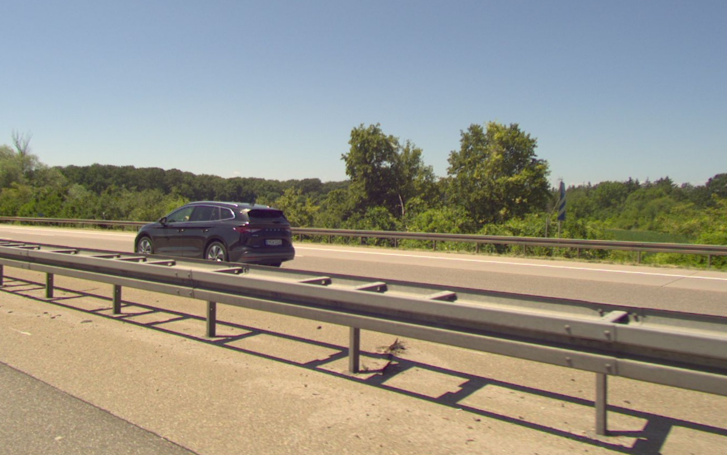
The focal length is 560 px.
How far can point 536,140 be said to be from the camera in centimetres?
3011

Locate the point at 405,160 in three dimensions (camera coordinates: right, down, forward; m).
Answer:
(2.54, -4.07, 34.72)

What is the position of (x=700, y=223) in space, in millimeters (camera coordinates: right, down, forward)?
(16619, -273, 29305)

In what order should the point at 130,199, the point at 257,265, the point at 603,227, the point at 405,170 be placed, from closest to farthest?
the point at 257,265 < the point at 603,227 < the point at 405,170 < the point at 130,199

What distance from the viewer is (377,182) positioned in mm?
32208

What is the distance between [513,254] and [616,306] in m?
14.3

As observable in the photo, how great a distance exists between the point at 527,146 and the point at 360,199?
9.52 meters

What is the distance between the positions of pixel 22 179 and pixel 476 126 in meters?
61.5

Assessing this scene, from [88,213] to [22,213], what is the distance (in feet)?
41.3

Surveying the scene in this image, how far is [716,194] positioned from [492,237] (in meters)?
12.1

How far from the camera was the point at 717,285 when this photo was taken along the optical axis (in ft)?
44.2

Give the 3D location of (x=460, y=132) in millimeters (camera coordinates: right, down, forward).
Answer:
(5169, -4967, 30224)

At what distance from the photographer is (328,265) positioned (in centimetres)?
1028

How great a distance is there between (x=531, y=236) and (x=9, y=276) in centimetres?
2035

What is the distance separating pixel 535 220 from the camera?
91.4 feet

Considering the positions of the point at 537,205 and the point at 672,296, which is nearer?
the point at 672,296

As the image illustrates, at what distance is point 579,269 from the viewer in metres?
17.6

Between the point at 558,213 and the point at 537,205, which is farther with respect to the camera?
the point at 537,205

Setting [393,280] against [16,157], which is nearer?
[393,280]

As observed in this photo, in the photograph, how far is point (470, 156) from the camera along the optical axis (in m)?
30.1

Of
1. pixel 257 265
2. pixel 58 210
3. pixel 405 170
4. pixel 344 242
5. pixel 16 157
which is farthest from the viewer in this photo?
pixel 16 157

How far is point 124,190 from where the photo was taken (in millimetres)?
45226

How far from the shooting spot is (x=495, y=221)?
96.0 ft
